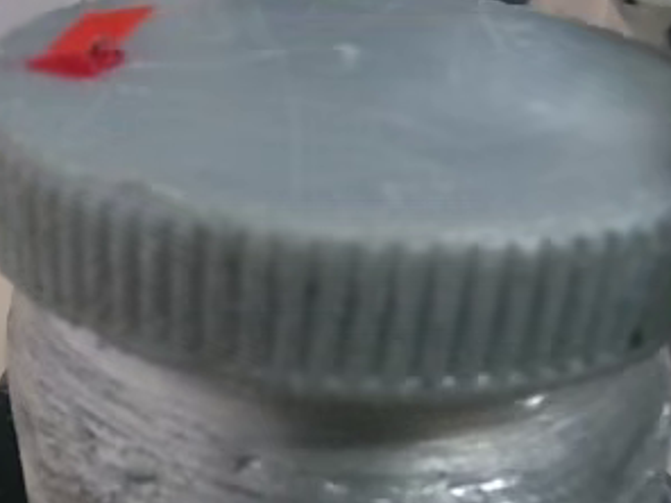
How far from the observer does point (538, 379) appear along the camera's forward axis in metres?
0.055

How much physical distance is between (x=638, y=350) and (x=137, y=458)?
31 millimetres

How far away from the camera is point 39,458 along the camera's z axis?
0.059 meters

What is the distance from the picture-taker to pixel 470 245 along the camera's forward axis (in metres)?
0.054

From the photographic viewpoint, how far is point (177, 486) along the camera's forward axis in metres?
0.054

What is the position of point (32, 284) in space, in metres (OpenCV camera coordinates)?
(-0.019, 0.002, 0.053)

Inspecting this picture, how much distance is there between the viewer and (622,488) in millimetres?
60

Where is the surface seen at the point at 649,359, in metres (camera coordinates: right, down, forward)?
(0.019, 0.007, 0.059)

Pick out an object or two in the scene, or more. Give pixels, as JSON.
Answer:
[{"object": "ribbed grey screw lid", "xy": [334, 202]}]

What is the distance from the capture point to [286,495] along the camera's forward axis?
0.176ft

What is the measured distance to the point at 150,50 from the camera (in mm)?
63

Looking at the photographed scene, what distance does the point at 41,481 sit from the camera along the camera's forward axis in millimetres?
59
